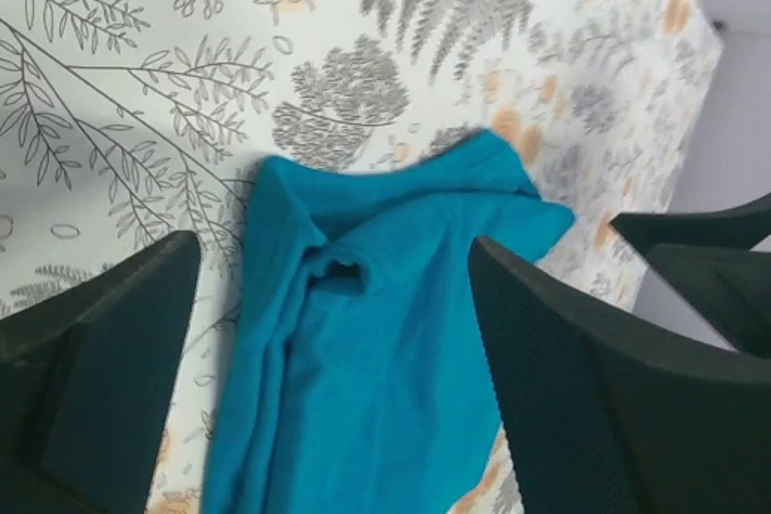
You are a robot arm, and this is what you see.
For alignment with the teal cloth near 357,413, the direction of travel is right.
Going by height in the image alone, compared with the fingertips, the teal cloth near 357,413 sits lower.
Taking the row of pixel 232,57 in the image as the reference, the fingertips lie below it.
